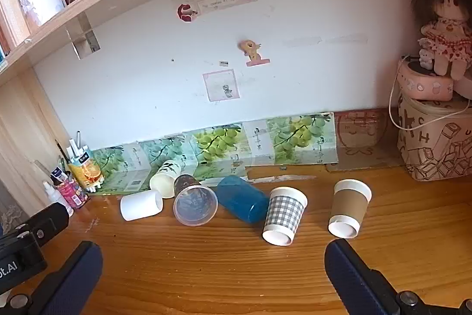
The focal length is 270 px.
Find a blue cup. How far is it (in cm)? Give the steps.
Pixel: (241, 203)
Opposite edges: (232, 214), (251, 185)
Size in pixels = √((251 − 232)² + (214 − 185)²) = 35 px
Actual size ≈ 6.8 cm
Depth = focal length × actual size ÷ size in pixels = 270 × 6.8 ÷ 35 = 52.5 cm
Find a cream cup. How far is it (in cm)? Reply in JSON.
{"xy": [163, 184], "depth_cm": 63.8}
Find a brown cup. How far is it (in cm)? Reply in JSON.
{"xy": [349, 210], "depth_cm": 39.0}
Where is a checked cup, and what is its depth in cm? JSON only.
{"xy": [284, 216], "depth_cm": 43.1}
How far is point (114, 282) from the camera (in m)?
0.486
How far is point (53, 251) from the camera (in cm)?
62.4
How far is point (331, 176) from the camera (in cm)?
54.0
